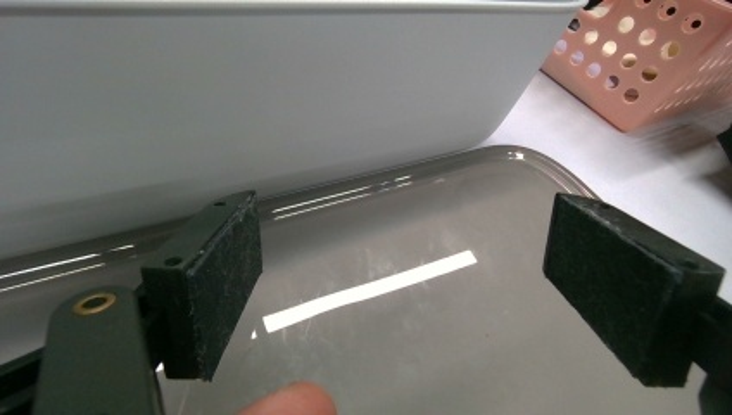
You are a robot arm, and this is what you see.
Quick one: depth of pixel [575, 346], in mm? Digits only.
138
Does pixel [460, 274] appear closer to the camera than pixel [665, 163] in this picture?
yes
Work out which of pixel [532, 308] and pixel [135, 319] is closer to the camera.
pixel [135, 319]
Could you check if pixel [247, 63] is closer to the camera than 50 mm?
no
Camera-to-pixel [672, 97] range, in mm? Digits only.
237
distance from pixel [247, 63] to pixel [532, 308], in mm? Digits only.
130
